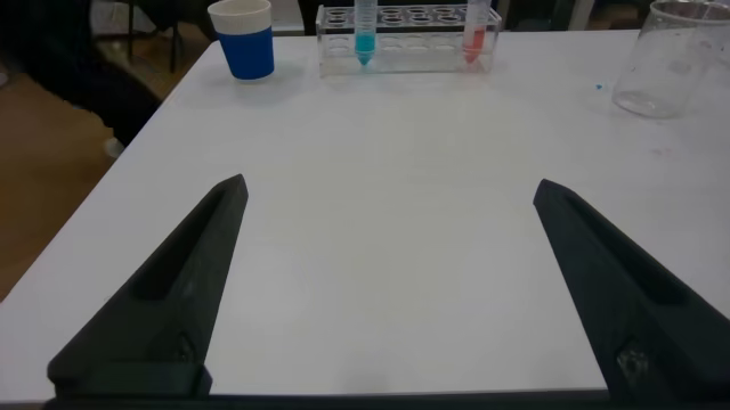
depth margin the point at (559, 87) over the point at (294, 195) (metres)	0.143
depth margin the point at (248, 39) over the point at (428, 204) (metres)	0.131
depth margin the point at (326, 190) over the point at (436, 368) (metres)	0.118
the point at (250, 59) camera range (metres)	0.472
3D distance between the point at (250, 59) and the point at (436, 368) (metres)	0.423
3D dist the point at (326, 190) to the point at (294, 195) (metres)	0.029
